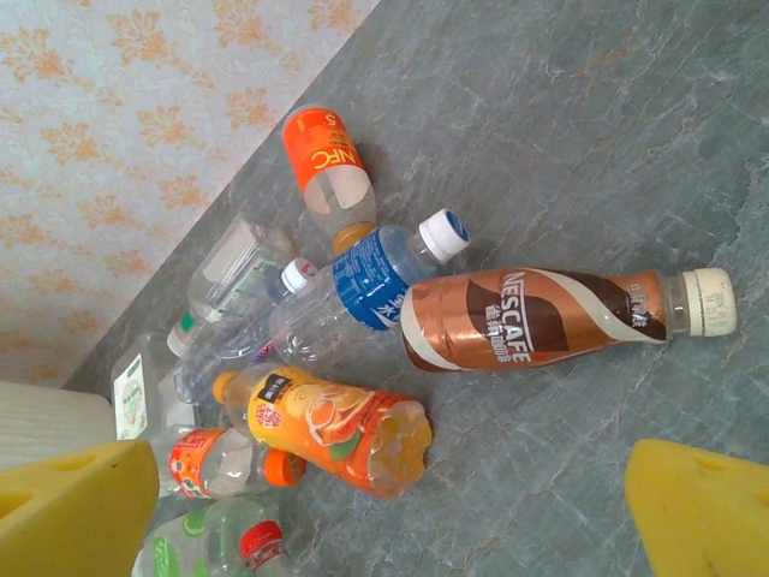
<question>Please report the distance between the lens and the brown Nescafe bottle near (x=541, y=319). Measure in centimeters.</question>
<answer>24 cm.</answer>
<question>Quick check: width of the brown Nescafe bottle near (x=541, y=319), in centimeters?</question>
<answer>4 cm.</answer>
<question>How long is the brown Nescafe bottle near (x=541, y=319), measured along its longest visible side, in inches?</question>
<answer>6 in.</answer>
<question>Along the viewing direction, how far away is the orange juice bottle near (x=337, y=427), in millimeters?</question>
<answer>292 mm.</answer>
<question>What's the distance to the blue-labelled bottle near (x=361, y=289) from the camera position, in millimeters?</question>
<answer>311 mm.</answer>
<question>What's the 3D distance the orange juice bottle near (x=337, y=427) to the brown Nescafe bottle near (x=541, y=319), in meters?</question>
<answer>0.14 m.</answer>
